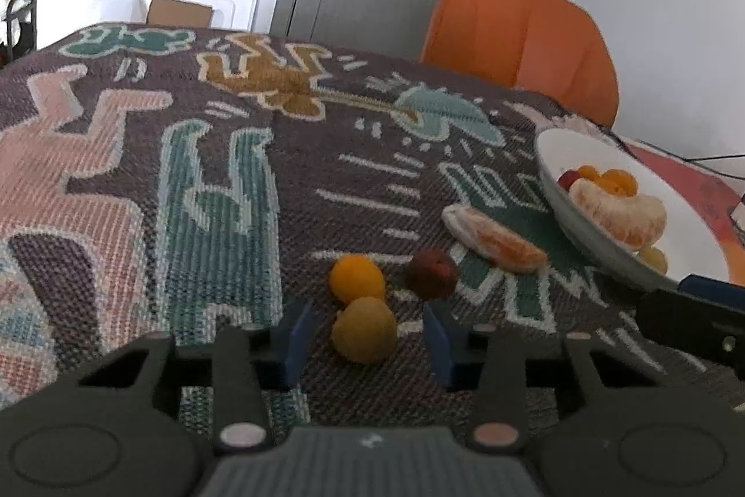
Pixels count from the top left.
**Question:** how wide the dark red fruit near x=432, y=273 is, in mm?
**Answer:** Something like 27 millimetres.

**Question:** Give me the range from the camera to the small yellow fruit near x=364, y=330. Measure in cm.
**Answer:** About 16.2 centimetres.

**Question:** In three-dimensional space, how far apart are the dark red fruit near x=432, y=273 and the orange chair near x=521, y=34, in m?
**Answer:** That's roughly 0.748 metres.

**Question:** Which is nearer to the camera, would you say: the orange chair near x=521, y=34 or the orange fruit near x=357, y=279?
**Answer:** The orange fruit is nearer.

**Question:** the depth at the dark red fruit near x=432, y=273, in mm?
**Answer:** The depth is 203 millimetres.

